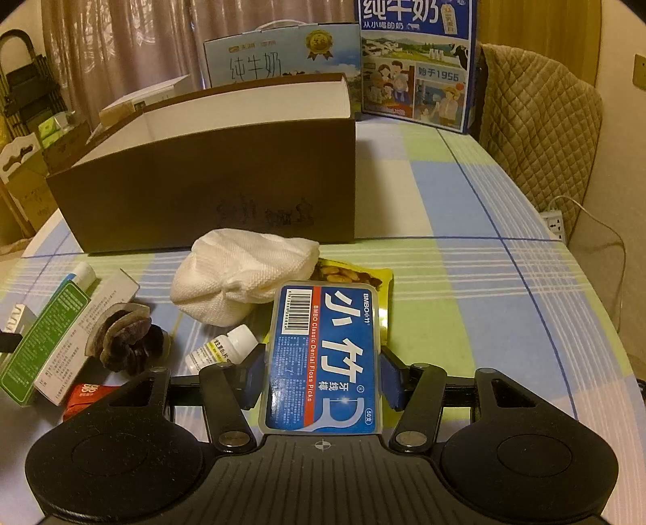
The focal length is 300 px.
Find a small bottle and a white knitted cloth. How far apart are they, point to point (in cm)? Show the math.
Small bottle: pixel (232, 347), depth ≈ 18.1 cm
White knitted cloth: pixel (232, 270), depth ≈ 18.2 cm
Difference across the image ≈ 4.8 cm
Depth difference = 18.2 − 18.1 = 0.1 cm
Distance = √(difference across the image² + depth difference²) = √(4.8² + 0.1²) = 4.8 cm
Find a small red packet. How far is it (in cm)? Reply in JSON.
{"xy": [84, 394], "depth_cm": 15.1}
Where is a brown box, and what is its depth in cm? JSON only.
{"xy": [261, 155], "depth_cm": 21.8}
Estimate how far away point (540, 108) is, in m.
0.479
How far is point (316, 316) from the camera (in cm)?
13.4
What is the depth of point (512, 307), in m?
0.215
